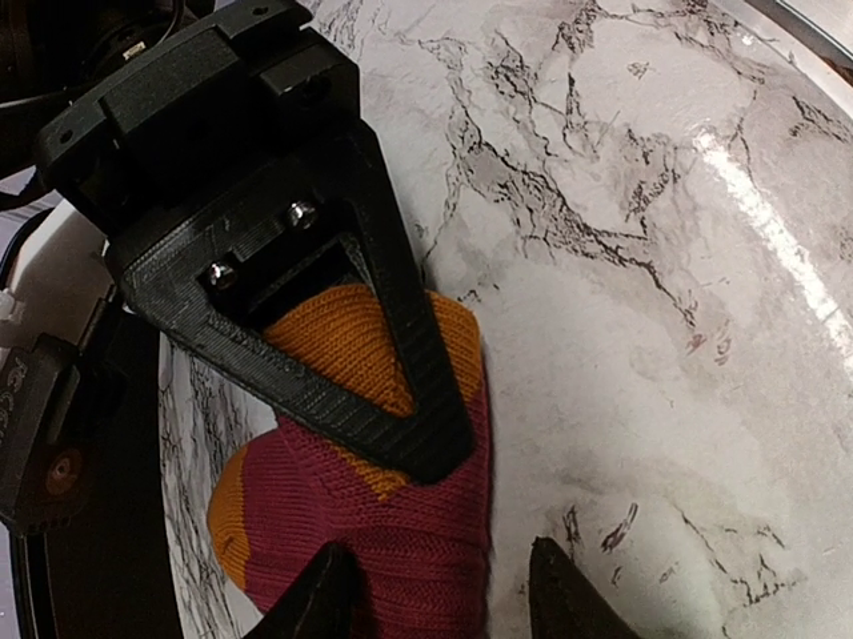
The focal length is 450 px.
In this image, the depth of the sock at [409, 565] is roughly 0.091 meters.
The lateral move that lines the hand up with the sock at [409, 565] is 0.007 meters left.
